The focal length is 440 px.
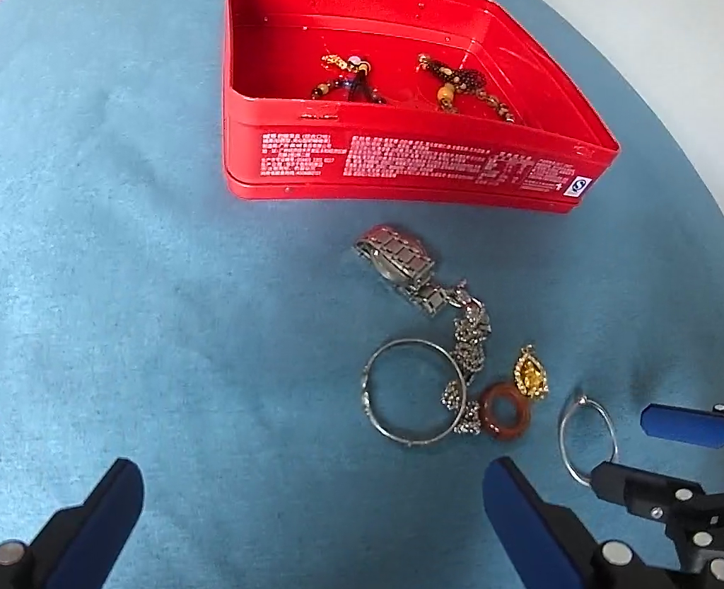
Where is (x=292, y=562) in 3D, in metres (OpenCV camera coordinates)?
(-0.025, 0.101, 0.141)

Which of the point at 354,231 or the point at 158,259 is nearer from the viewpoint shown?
the point at 158,259

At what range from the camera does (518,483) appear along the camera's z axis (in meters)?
0.091

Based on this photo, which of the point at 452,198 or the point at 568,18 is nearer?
the point at 452,198

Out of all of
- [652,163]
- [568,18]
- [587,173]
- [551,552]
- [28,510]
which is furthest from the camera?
[568,18]

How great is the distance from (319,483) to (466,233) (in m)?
0.164

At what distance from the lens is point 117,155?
22.3cm

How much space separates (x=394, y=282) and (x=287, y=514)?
0.119 meters

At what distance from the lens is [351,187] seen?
235 mm

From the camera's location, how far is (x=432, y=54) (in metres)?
0.369

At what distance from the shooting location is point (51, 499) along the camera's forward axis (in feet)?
0.415

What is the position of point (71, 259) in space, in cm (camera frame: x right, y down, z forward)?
(-14.3, -2.2, 18.2)

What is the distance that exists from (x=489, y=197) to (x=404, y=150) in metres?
0.076

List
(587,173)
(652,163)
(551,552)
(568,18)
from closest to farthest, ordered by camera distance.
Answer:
(551,552) → (587,173) → (652,163) → (568,18)

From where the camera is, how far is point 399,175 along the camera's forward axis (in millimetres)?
233

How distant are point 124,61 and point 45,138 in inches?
4.00

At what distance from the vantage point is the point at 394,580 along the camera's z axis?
14.6 centimetres

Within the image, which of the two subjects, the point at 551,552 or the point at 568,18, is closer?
the point at 551,552

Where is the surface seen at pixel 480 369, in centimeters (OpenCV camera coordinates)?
(5.8, 3.5, 20.4)

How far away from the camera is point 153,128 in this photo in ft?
0.786

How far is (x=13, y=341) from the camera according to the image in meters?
0.154

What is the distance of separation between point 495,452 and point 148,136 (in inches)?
10.42

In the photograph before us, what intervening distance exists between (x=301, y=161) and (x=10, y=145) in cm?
20.9
